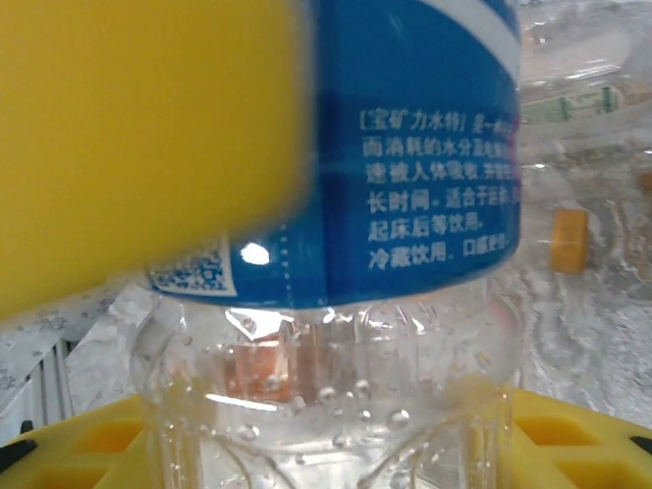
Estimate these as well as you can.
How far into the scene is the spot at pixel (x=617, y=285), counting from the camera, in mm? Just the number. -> 242
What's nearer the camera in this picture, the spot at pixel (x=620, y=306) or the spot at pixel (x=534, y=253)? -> spot at pixel (x=620, y=306)
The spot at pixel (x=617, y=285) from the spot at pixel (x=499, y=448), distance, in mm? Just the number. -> 232
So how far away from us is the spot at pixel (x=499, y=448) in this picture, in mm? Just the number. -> 65
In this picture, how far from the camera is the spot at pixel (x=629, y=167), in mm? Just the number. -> 278
